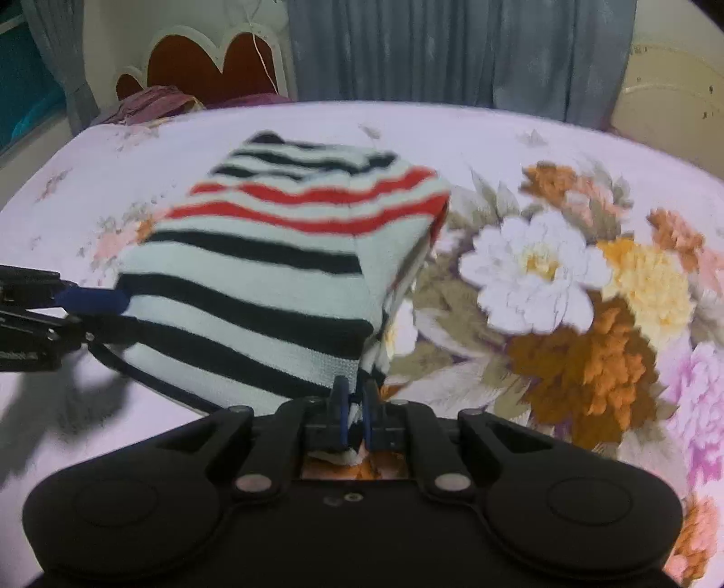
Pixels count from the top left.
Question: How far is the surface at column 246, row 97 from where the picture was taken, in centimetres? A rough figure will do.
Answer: Around 149 cm

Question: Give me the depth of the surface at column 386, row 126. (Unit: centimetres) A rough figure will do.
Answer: Around 42 cm

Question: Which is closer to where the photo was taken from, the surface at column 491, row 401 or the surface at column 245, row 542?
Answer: The surface at column 245, row 542

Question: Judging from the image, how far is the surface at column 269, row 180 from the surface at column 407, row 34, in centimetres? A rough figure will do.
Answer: Around 138 cm

